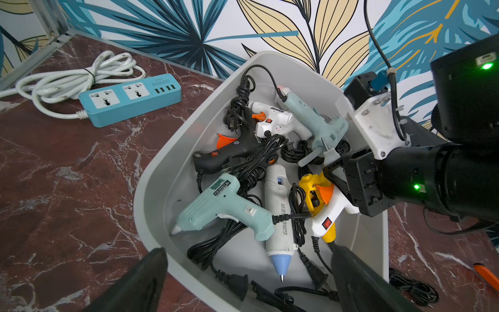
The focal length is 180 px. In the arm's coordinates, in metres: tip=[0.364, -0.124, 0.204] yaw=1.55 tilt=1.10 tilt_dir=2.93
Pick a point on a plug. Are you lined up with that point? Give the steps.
Plug: at (113, 103)
Going straight down, the gripper lands at: (203, 270)
Error right in the image ≈ -0.181 m
Error up in the image ≈ 0.219 m
Image right, in the arm's axes = (cos(yaw), sin(yaw)) = (cos(1.55), sin(1.55)) = (0.021, 1.000)
Image up, in the arm's axes = (-sin(yaw), cos(yaw)) = (-1.000, 0.021)
Move = error right × image right + error up × image up = -0.181 × (0.021, 1.000) + 0.219 × (-1.000, 0.021) = (-0.223, -0.176) m
Goal = tip + move = (0.364, -0.124) + (-0.223, -0.176) = (0.141, -0.300) m
Distance to move = √((-0.223)² + (-0.176)²) = 0.284 m
Lined up (within 0.02 m)? 0.284 ≥ 0.02, so no
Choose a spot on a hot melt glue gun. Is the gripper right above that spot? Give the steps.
Hot melt glue gun: at (219, 202)
Going straight down, the gripper lands at: (203, 270)
Error right in the image ≈ 0.005 m
Error up in the image ≈ 0.074 m
Image right, in the arm's axes = (cos(yaw), sin(yaw)) = (cos(1.55), sin(1.55)) = (0.021, 1.000)
Image up, in the arm's axes = (-sin(yaw), cos(yaw)) = (-1.000, 0.021)
Move = error right × image right + error up × image up = 0.005 × (0.021, 1.000) + 0.074 × (-1.000, 0.021) = (-0.074, 0.007) m
Goal = tip + move = (0.364, -0.124) + (-0.074, 0.007) = (0.290, -0.117) m
Distance to move = √((-0.074)² + 0.007²) = 0.074 m
Lined up (within 0.02 m)? 0.074 ≥ 0.02, so no
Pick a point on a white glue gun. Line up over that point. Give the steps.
White glue gun: at (284, 119)
Going straight down, the gripper lands at: (203, 270)
Error right in the image ≈ 0.122 m
Error up in the image ≈ 0.245 m
Image right, in the arm's axes = (cos(yaw), sin(yaw)) = (cos(1.55), sin(1.55)) = (0.021, 1.000)
Image up, in the arm's axes = (-sin(yaw), cos(yaw)) = (-1.000, 0.021)
Move = error right × image right + error up × image up = 0.122 × (0.021, 1.000) + 0.245 × (-1.000, 0.021) = (-0.242, 0.127) m
Goal = tip + move = (0.364, -0.124) + (-0.242, 0.127) = (0.122, 0.003) m
Distance to move = √((-0.242)² + 0.127²) = 0.273 m
Lined up before moving (within 0.02 m)? 0.273 ≥ 0.02, so no
